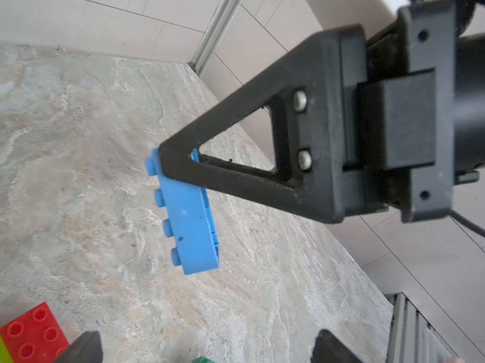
Relative to the gripper, where exactly is the blue brick at pixel (187, 224): left/right, above/below, ahead/behind? (Unit: inches) A rough figure will do.
left 0 in; up 0 in; forward 2 in

